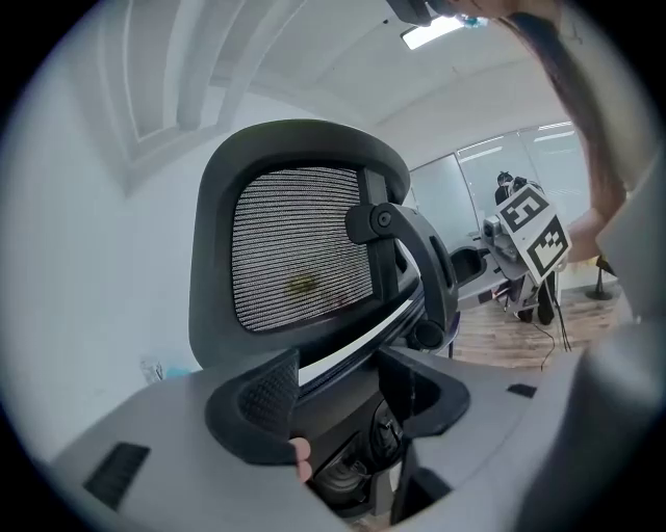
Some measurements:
Estimate the true distance between the spot at pixel x=206, y=343 and the spot at pixel x=367, y=168.
(A) 18.5 cm
(B) 39.2 cm
-> A
I need to know if the spot at pixel x=206, y=343 is closer than 21 cm to the camera.
(A) No
(B) Yes
-> B
I want the one farther from the camera, the spot at pixel x=201, y=307 or the spot at pixel x=431, y=182.
(A) the spot at pixel x=431, y=182
(B) the spot at pixel x=201, y=307
-> A
Looking at this photo, is the spot at pixel x=302, y=156 or the spot at pixel x=367, y=168 farther from where the picture was taken?
(A) the spot at pixel x=302, y=156
(B) the spot at pixel x=367, y=168
-> B
Estimate depth: the spot at pixel x=432, y=154.
(A) 284.2 cm
(B) 182.4 cm
-> B
